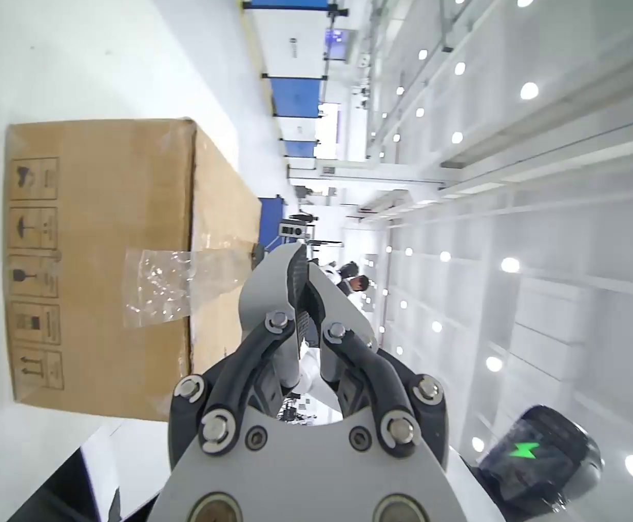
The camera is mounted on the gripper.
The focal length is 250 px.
What's the camera depth reading for pixel 473,278? Roughly is fine. Say it as you would aloud.
Five hundred sixty-four centimetres
How far away does pixel 573,207 sit from the point where this was shot? Roughly is fine. Say it as you would aloud.
Three hundred sixty-eight centimetres
For this image, is the camera closer to pixel 450,252 or not, when compared with pixel 305,229? (Y/N)
N
Nearer to camera: pixel 516,389, or pixel 510,483?
Pixel 510,483
Is pixel 546,441 nearer than 20 centimetres to the camera or not? (Y/N)
N
